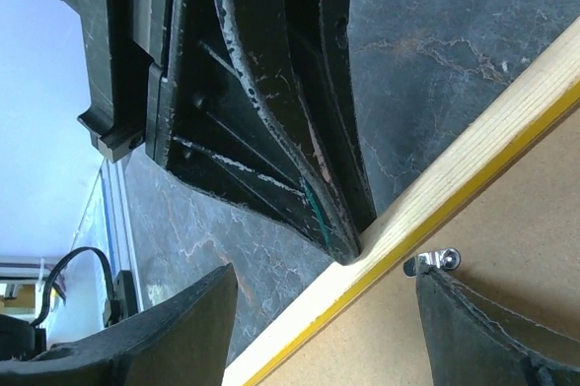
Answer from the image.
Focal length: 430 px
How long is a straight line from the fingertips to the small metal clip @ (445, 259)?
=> 4.2 cm
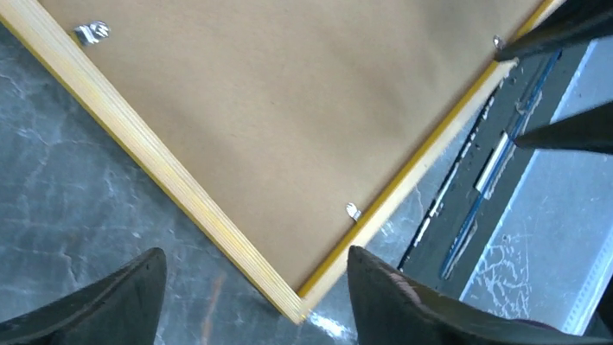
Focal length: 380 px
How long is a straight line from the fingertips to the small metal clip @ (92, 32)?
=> 12.6 cm
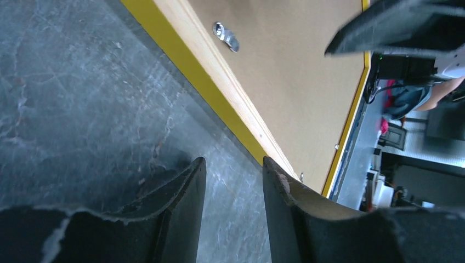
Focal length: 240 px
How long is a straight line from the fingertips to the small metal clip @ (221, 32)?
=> 7.7 cm
